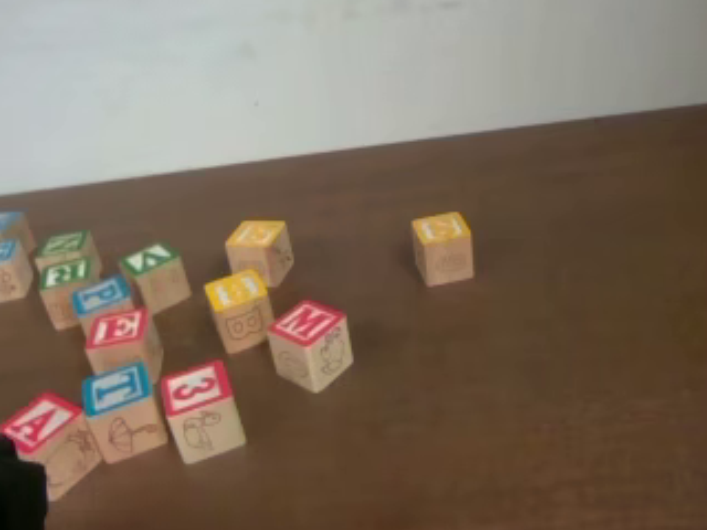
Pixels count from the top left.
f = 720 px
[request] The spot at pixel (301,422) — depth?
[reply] The depth is 35.3 centimetres.
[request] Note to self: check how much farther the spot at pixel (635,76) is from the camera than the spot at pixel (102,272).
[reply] By about 9.1 centimetres.
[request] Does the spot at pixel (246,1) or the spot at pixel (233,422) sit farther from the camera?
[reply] Probably the spot at pixel (246,1).
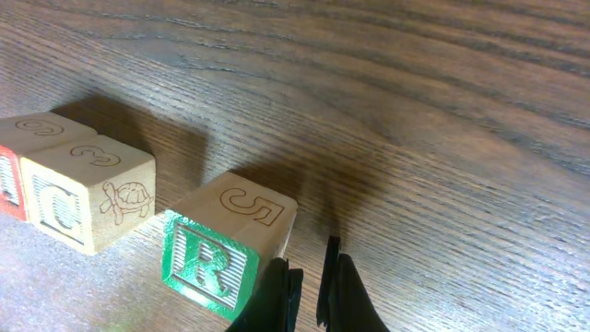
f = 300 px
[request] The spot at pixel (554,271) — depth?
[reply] The depth is 8.1 centimetres.
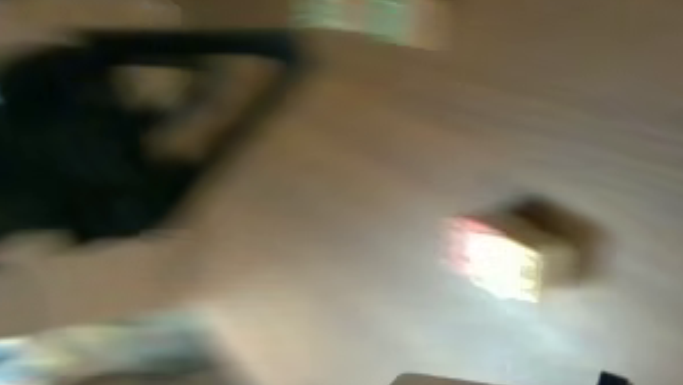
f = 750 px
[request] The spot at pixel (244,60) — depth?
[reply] The depth is 25.6 centimetres.
